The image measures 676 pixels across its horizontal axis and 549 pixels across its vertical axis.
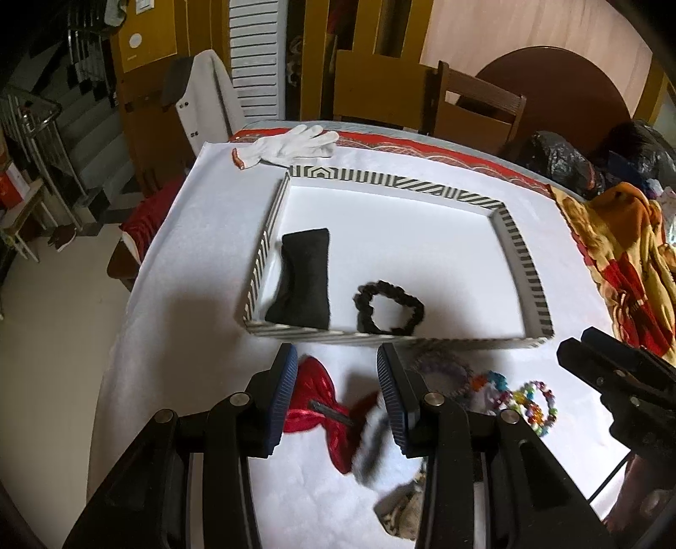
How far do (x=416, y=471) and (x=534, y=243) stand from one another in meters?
0.403

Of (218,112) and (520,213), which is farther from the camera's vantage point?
(218,112)

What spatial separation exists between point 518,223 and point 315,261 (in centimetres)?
38.0

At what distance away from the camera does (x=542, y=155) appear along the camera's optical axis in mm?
605

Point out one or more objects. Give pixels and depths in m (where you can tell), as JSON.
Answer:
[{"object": "striped-rim white tray", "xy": [524, 262], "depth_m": 0.287}, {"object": "black cushion", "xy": [301, 279], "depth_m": 0.227}, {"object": "white glove", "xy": [291, 144], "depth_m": 0.402}, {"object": "black scrunchie", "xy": [388, 306], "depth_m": 0.258}, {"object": "patterned orange cloth", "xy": [621, 254]}, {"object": "red satin bow", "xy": [314, 406], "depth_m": 0.188}]

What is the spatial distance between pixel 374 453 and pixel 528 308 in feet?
0.851

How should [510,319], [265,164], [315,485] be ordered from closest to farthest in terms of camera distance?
[315,485] < [510,319] < [265,164]

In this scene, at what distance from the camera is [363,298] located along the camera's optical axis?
0.837 feet

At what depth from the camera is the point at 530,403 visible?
0.199m

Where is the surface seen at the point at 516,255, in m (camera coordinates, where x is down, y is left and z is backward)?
(-0.040, -0.249, -0.303)

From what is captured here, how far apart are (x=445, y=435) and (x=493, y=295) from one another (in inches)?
10.81

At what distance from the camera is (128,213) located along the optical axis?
1.318 meters

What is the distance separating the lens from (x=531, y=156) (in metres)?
0.651

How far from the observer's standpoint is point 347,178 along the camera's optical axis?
33.3cm

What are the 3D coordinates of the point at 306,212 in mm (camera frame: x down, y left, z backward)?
(-91, 42, -320)

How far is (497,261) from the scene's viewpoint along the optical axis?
0.312 meters

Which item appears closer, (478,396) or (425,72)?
(478,396)

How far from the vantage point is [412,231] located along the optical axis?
32.0 cm
